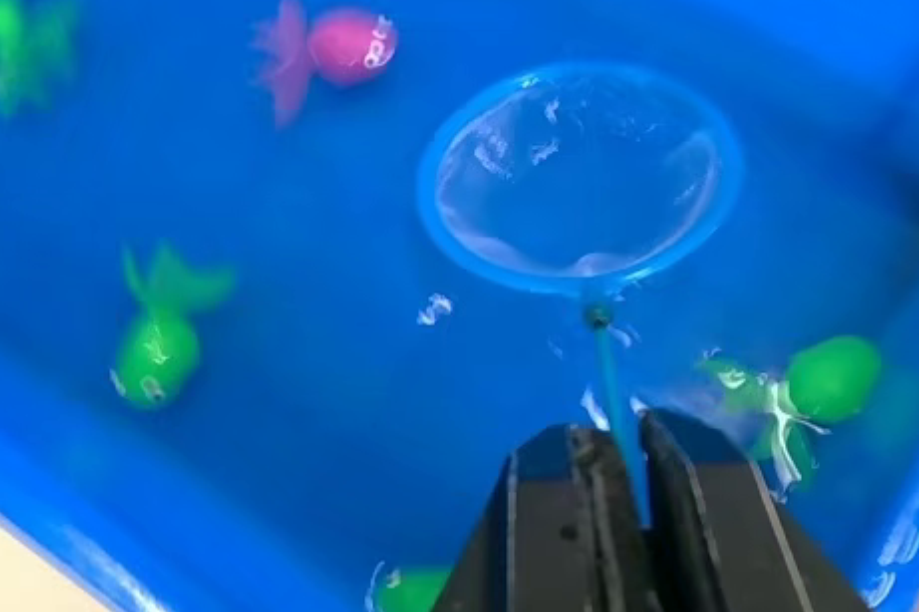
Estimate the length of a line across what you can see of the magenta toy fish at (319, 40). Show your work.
True size ~ 3.4 cm
Edges: (262, 71), (371, 13)
Size in pixels = sqrt((371 - 262)**2 + (71 - 13)**2) = 123 px
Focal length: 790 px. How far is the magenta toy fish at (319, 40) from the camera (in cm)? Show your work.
Depth = focal length * true size / size in pixels = 790 * 3.4 / 123 = 21.8 cm
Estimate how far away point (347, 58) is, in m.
0.204
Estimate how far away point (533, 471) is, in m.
0.076
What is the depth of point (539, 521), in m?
0.068
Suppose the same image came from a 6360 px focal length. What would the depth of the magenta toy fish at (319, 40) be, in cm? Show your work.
Depth = focal length * true size / size in pixels = 6360 * 3.4 / 123 = 175.8 cm
